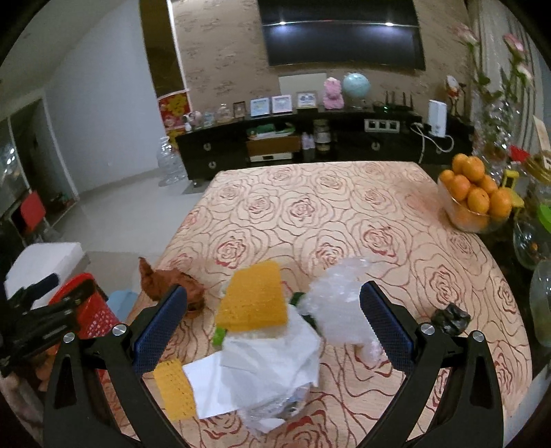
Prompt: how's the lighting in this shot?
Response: bright indoor light

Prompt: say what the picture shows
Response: A patterned tabletop with yellow pieces and crumpled white, brown and black items on it, seen past dark gripper parts in a furnished room.

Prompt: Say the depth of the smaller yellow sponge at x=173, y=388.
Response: About 17 cm.

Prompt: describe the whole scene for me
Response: Dark gripper parts stick in from the bottom over a table with a swirly patterned cover, where yellow pieces and crumpled items lie in the middle. A bowl of orange fruit sits on the right and a red basket is on the left. Behind is a dark cabinet with picture frames and a globe, under a wall-mounted TV.

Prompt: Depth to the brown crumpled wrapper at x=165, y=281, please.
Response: About 25 cm.

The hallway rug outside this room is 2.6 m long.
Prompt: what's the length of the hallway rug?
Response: The hallway rug is 2.6 m long.

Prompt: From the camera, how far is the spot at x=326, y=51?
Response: About 110 cm.

